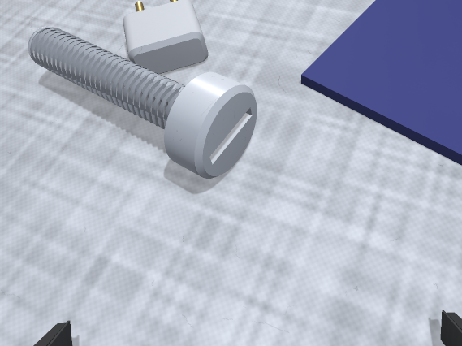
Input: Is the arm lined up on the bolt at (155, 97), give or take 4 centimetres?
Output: No.
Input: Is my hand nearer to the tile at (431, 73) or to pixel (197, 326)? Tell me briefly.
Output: Relative to the fingertips, the closer of the tile at (431, 73) and pixel (197, 326) is pixel (197, 326).
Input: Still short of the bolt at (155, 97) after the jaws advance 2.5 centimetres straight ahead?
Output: Yes.
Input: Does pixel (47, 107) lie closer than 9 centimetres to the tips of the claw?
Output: No.
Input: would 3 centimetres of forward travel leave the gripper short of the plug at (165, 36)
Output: Yes.
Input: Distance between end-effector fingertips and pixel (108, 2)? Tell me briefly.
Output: Measured from the fingertips, pixel (108, 2) is 20.8 centimetres away.
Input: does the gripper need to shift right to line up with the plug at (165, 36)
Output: No.
